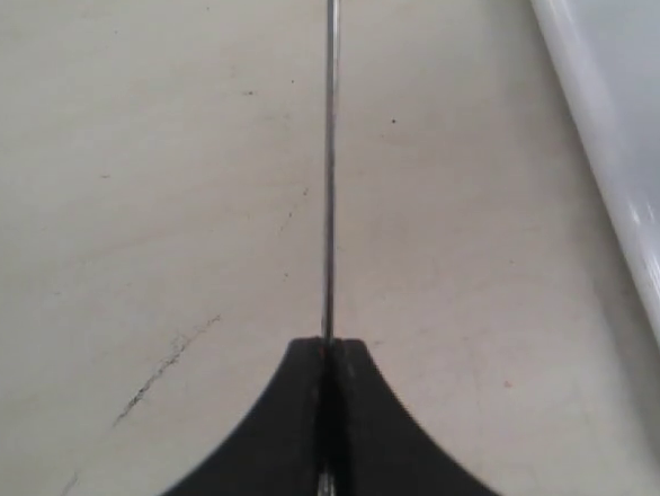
Question: Roughly how far is pixel [305, 440] from pixel [397, 94] in the actual scene?
Answer: The distance is about 0.209 metres.

Question: Pixel [305, 440] vs pixel [397, 94]: is the first one nearer the camera? Reply YES or NO.
Answer: YES

Question: Camera-to-pixel [428, 149] range?
Answer: 0.251 metres, roughly.

Question: What's the distance between pixel [243, 73] and pixel [537, 458]?
Answer: Estimated: 0.216 metres.

